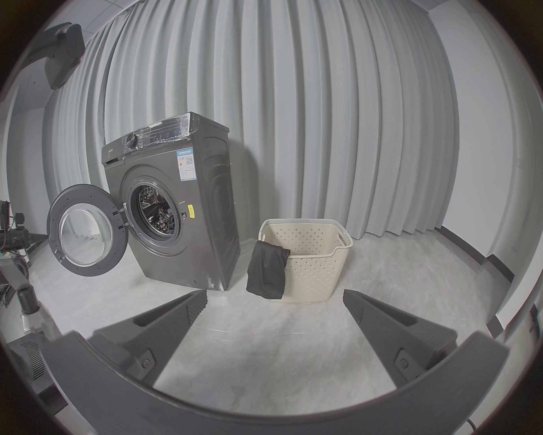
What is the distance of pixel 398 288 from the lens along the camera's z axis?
2.152 feet

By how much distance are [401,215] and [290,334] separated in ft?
4.342

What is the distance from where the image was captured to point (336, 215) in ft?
3.551

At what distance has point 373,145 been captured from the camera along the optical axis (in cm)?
85.3

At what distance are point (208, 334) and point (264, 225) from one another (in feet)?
1.877

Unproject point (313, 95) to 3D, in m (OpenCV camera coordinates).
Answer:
(0.261, -0.778, 0.758)

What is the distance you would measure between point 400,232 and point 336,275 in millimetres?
1095

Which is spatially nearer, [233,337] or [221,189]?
[233,337]

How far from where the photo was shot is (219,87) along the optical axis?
0.728 m

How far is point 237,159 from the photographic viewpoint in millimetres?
944

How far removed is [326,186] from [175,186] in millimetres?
926

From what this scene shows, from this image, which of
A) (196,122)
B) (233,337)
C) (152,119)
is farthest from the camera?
(152,119)

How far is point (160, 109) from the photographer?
2.550 ft

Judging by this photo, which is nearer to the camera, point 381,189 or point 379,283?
point 379,283

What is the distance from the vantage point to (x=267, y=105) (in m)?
0.807

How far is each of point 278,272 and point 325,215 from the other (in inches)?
29.38

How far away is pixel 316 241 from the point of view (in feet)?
2.569

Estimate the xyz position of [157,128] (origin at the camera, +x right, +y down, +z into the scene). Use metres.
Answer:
(-0.423, -0.323, 0.403)

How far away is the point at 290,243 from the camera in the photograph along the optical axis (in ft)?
2.632

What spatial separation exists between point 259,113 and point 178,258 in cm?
94.3

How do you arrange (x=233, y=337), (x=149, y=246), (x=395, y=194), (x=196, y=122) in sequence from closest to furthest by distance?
(x=196, y=122) < (x=233, y=337) < (x=149, y=246) < (x=395, y=194)

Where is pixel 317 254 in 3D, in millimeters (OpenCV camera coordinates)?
(260, 219, 818)

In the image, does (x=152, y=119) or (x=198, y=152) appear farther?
(x=152, y=119)
